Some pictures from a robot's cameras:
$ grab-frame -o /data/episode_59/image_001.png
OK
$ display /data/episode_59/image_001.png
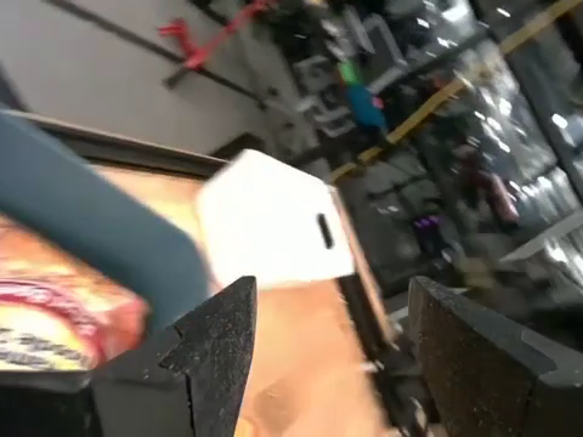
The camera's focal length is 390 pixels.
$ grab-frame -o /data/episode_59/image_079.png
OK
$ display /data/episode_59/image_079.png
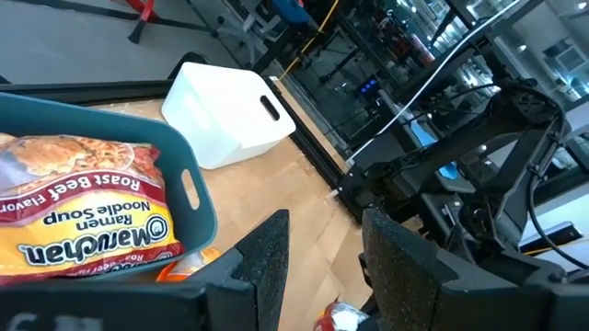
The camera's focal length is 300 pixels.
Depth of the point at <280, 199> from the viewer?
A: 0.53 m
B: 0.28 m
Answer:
A
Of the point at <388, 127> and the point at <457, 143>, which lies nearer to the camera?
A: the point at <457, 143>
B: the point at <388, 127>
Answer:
A
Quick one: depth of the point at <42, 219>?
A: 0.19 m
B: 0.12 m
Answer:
A
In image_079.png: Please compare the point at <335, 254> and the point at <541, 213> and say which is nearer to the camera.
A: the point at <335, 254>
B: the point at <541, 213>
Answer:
A
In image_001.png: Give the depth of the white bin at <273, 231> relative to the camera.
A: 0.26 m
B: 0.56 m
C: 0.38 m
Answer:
C
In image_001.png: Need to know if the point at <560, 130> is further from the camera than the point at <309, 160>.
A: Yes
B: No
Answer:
A
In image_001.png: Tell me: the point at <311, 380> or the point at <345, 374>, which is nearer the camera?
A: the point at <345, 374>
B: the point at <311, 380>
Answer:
B
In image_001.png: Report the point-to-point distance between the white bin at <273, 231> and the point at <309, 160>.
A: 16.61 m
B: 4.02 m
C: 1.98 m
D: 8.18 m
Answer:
C
